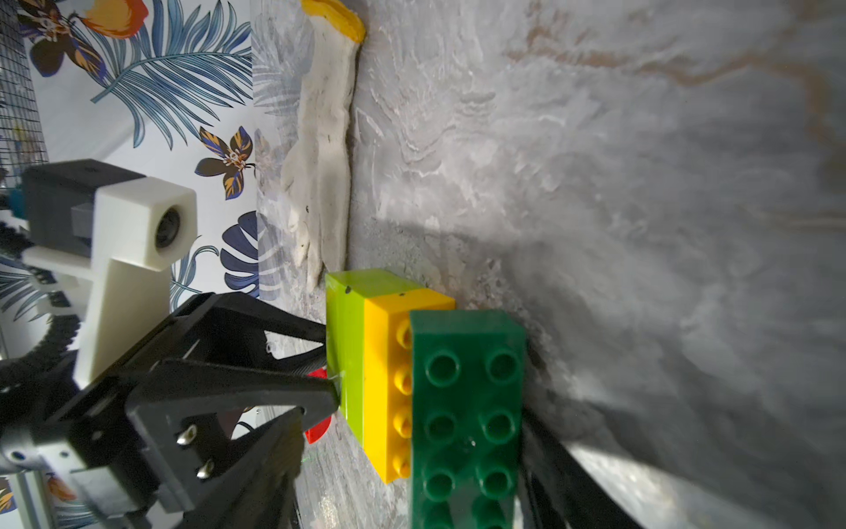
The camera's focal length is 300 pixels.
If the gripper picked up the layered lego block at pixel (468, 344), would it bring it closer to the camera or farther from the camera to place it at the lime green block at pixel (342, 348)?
Farther

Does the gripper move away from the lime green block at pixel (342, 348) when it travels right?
Yes

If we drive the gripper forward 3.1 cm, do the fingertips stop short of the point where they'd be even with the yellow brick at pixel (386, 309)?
No

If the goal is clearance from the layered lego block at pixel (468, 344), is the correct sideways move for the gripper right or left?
Left

